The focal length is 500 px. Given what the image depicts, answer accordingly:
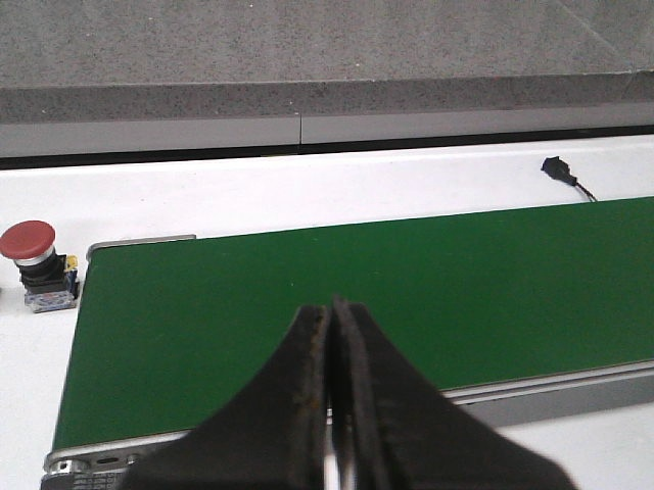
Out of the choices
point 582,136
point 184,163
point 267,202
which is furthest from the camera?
point 582,136

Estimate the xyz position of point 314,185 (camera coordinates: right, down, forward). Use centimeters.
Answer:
(-1.5, -4.1, 54.7)

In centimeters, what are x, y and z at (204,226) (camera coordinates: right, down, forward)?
(-12.1, 0.4, 49.3)

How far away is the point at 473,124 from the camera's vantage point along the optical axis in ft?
1.98

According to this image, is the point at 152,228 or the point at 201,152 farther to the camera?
the point at 201,152

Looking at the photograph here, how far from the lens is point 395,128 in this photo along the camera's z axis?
588mm

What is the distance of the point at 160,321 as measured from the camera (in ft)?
1.11

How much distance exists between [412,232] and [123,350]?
229 millimetres

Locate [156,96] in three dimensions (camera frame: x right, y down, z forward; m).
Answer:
(-0.170, -0.126, 0.502)

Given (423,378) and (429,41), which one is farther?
(429,41)

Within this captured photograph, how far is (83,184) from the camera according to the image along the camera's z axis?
0.53 meters

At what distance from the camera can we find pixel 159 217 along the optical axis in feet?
1.63

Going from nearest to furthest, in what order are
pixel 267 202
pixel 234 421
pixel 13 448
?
pixel 234 421
pixel 13 448
pixel 267 202

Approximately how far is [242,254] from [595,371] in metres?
0.25

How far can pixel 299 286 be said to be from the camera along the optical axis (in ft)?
1.19

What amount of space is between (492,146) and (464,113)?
0.195 feet

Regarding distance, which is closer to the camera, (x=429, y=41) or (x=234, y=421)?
(x=234, y=421)

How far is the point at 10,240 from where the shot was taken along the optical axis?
374mm

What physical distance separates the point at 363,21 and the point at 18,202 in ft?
1.43

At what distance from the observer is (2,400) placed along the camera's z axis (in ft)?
1.19

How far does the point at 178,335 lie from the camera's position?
330mm

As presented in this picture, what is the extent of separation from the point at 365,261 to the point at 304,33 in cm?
33.2

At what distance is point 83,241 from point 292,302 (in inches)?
9.42
